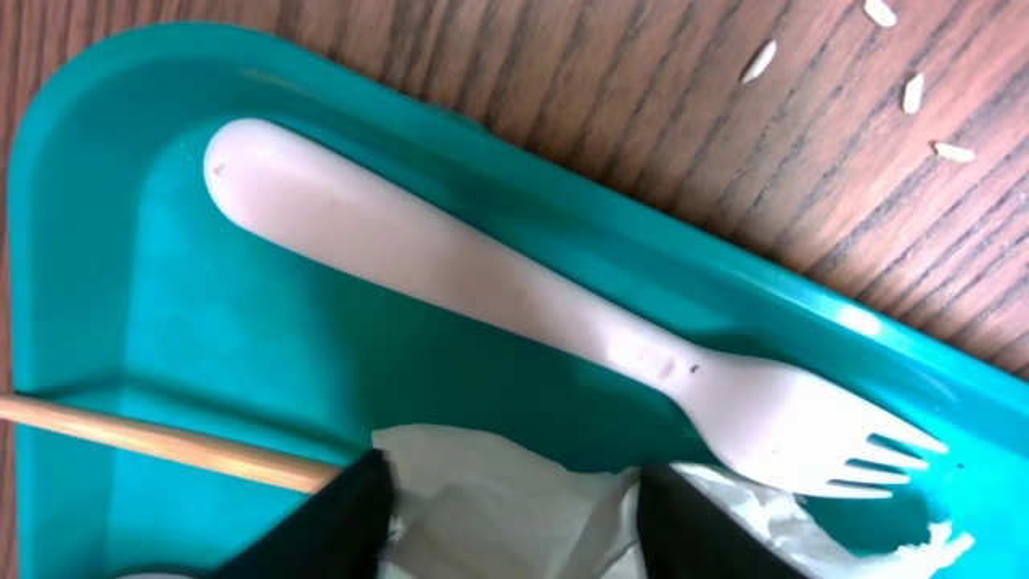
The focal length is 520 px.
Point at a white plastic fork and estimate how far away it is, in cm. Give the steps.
Location: (783, 425)
Endpoints: (204, 158), (904, 483)
Size in pixels = sqrt((904 - 204)**2 + (483 - 158)**2) = 772 px
Actual size ~ 15.6 cm
Depth = focal length * actual size / size in pixels = 520 * 15.6 / 772 = 10.5 cm
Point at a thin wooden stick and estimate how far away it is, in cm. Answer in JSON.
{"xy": [237, 459], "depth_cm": 11.8}
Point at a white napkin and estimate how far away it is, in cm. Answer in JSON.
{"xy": [505, 517], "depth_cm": 10.2}
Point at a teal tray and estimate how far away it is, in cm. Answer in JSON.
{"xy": [187, 328], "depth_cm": 12.3}
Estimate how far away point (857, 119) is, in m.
0.088
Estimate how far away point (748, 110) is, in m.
0.090
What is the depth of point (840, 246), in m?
0.098
